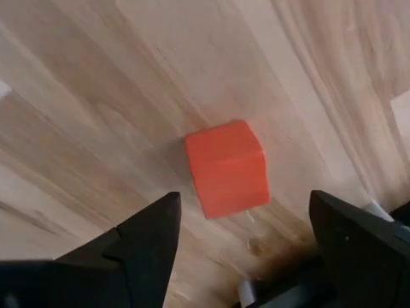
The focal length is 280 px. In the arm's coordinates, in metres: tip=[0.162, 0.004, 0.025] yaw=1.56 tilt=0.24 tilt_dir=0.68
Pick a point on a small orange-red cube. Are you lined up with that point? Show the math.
Small orange-red cube: pixel (225, 168)
Going straight down, the gripper lands at: (243, 186)
Error right in the image ≈ -0.007 m
Error up in the image ≈ 0.010 m
Image right, in the arm's axes = (cos(yaw), sin(yaw)) = (cos(1.56), sin(1.56)) = (0.011, 1.000)
Image up, in the arm's axes = (-sin(yaw), cos(yaw)) = (-1.000, 0.011)
Move = error right · image right + error up · image up = -0.007 · (0.011, 1.000) + 0.010 · (-1.000, 0.011) = (-0.010, -0.007) m
Goal = tip + move = (0.162, 0.004) + (-0.010, -0.007) = (0.152, -0.003) m
Distance to move = √((-0.010)² + (-0.007)²) = 0.012 m
Lined up (within 0.02 m)? 0.012 < 0.02, so yes
